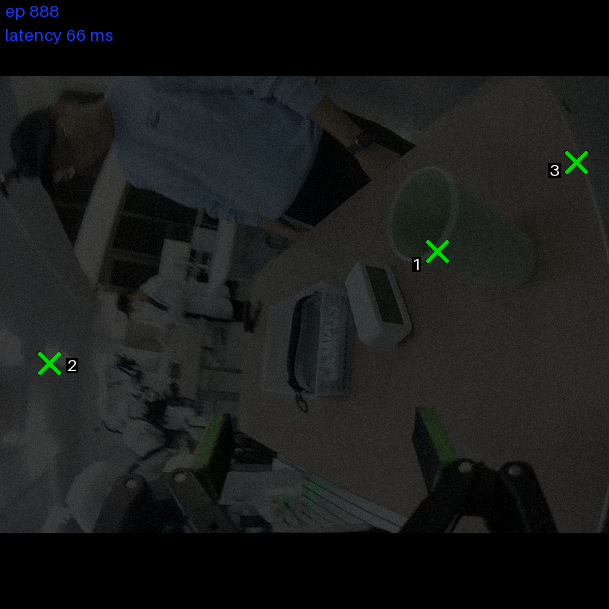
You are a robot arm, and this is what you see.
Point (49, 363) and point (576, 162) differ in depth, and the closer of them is point (576, 162).
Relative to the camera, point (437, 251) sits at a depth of 25.9 centimeters.
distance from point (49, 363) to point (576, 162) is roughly 467.1 centimeters
